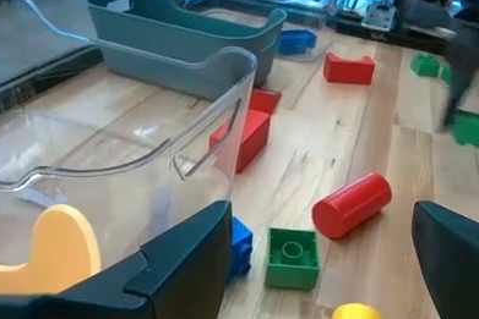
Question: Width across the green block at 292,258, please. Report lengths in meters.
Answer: 0.032

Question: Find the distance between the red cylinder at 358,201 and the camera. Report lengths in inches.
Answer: 11.2

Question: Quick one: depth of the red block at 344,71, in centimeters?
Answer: 51.8

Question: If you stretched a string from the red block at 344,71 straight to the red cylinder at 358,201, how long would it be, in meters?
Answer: 0.274

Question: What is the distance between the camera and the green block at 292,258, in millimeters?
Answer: 239

